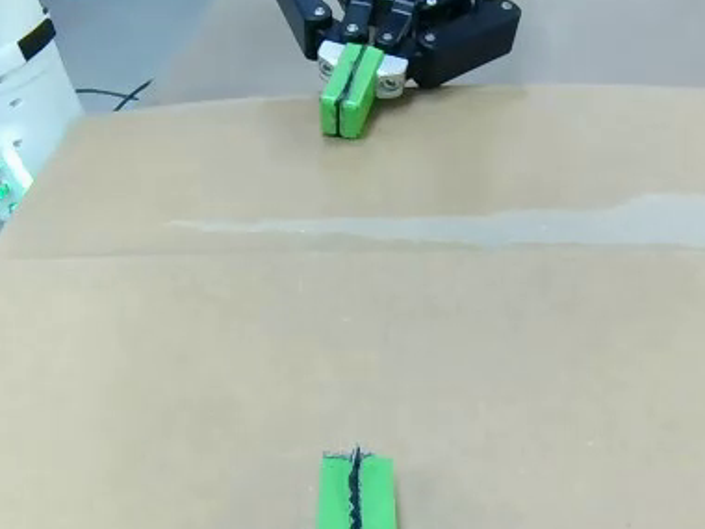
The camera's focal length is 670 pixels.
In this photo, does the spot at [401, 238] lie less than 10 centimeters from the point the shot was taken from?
No
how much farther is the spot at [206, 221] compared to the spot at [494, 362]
The spot at [206, 221] is 7.8 centimeters farther back.
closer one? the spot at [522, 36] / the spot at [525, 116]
It's the spot at [525, 116].
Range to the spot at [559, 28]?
Roughly 57.6 centimeters.
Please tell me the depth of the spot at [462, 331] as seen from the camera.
About 18.9 centimeters.
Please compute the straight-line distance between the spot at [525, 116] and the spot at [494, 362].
It's about 14.3 centimeters.
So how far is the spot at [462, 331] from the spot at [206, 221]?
Roughly 11.7 centimeters in a straight line.
